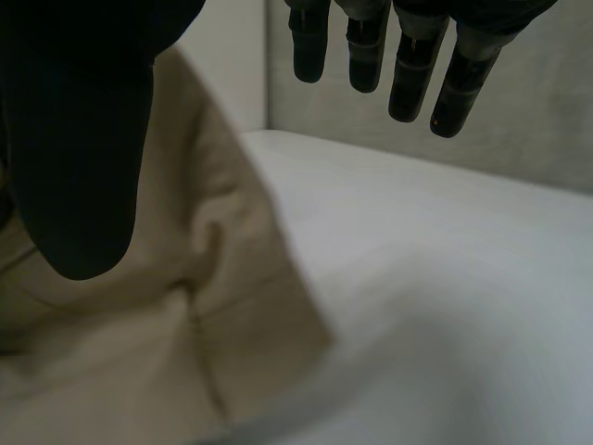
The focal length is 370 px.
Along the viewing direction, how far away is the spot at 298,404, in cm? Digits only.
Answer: 20.7
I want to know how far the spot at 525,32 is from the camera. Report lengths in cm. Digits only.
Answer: 48.0
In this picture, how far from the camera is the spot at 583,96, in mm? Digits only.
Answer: 454
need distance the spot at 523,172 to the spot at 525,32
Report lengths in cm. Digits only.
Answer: 18.7
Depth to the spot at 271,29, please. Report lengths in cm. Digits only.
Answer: 81.0
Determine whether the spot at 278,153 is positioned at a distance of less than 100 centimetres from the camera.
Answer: Yep.
